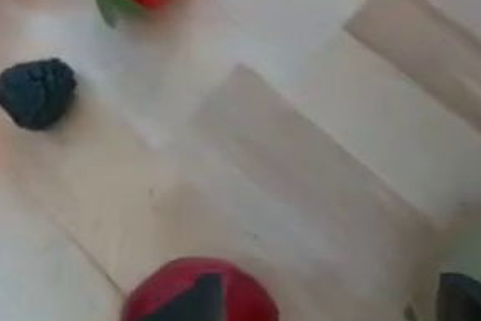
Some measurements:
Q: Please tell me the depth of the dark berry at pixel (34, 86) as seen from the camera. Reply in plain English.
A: Estimated at 7.3 inches.
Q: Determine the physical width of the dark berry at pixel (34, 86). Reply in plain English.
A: My estimate is 1.0 inches.
